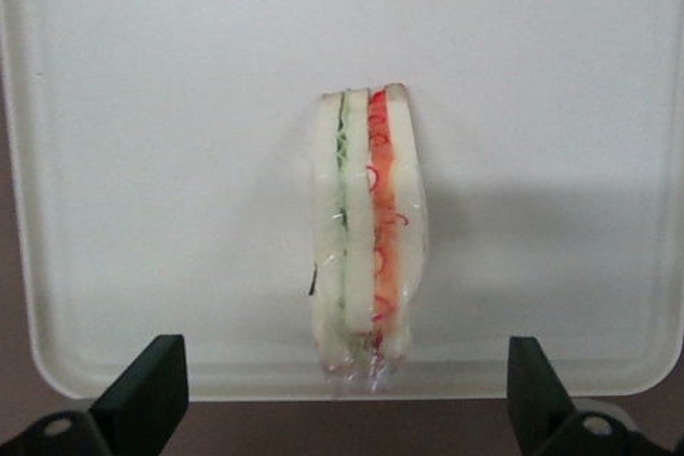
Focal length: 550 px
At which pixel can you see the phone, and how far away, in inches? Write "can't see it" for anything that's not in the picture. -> can't see it
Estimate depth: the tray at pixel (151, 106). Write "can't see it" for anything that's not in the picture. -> 11.7 inches.
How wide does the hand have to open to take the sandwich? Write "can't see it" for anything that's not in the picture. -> 2.0 inches.
